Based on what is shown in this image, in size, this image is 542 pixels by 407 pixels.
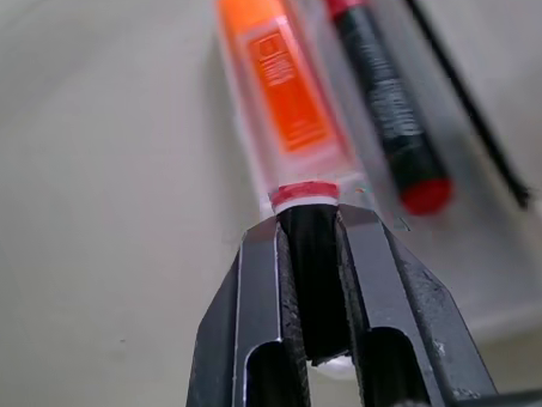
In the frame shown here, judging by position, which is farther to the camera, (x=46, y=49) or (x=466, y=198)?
(x=46, y=49)

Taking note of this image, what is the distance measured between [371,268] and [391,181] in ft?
0.35

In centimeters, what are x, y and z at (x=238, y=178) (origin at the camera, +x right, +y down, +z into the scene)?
(-1.3, -1.0, 19.7)

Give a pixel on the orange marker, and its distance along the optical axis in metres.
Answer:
[281,79], 0.197 metres

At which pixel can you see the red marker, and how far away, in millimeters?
(381, 104), 174 millimeters

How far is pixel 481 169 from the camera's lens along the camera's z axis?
168mm

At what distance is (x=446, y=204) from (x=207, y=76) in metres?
0.12

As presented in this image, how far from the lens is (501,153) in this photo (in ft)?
0.56

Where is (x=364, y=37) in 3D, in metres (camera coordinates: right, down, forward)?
(0.037, -0.066, 0.189)

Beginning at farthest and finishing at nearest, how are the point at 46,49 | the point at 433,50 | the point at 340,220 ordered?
the point at 46,49 > the point at 433,50 > the point at 340,220

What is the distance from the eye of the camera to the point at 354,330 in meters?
0.07

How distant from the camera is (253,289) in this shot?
73 mm

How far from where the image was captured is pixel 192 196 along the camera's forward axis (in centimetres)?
19.8

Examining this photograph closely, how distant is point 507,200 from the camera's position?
0.16 m

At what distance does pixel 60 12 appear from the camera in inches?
10.57

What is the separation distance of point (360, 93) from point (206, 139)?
7.0 centimetres

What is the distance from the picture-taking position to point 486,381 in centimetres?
5.8

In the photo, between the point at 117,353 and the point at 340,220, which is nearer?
the point at 340,220

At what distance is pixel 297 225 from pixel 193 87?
0.15 metres
